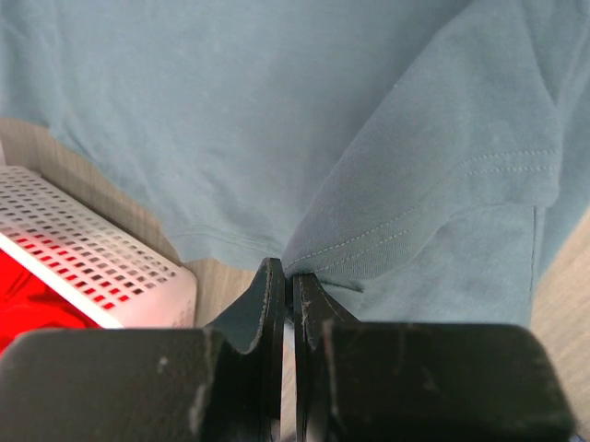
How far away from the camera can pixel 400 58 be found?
0.184m

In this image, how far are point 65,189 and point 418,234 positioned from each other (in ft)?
1.311

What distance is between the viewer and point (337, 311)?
0.295ft

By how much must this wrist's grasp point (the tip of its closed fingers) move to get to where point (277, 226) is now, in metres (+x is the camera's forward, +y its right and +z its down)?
(0.124, -0.010, -0.015)

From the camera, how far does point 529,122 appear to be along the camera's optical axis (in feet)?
0.521

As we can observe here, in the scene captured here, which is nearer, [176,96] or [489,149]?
[489,149]

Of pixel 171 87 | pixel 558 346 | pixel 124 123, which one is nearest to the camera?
pixel 558 346

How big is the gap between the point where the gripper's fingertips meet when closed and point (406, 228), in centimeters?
5.7

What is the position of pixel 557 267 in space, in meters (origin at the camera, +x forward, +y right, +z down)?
(0.191, 0.139, 0.024)

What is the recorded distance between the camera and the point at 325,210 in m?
0.151

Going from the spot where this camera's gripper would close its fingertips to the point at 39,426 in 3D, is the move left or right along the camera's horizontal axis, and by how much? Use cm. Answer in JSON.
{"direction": "left", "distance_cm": 1.7}

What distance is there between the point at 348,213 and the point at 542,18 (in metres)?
0.114

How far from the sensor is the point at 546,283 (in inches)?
7.75

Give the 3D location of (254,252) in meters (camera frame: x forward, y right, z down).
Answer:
(0.295, -0.033, 0.024)

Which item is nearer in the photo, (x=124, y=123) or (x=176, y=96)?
(x=176, y=96)

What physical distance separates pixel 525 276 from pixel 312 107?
152 millimetres

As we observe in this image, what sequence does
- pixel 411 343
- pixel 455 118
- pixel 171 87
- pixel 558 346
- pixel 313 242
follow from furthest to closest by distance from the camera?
1. pixel 171 87
2. pixel 558 346
3. pixel 455 118
4. pixel 313 242
5. pixel 411 343

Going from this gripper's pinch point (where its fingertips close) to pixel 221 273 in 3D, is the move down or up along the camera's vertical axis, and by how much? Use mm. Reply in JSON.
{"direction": "down", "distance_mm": 29}

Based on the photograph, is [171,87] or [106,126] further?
[106,126]

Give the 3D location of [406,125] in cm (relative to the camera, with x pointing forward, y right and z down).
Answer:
(16.8, 5.1, -4.5)

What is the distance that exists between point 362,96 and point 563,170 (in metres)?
0.105

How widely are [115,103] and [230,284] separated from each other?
18.5 cm

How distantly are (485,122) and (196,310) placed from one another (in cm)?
32.1

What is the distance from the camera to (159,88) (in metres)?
0.272

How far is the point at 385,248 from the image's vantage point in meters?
0.158

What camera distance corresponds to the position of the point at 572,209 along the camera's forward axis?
0.175m

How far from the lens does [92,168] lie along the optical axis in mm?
365
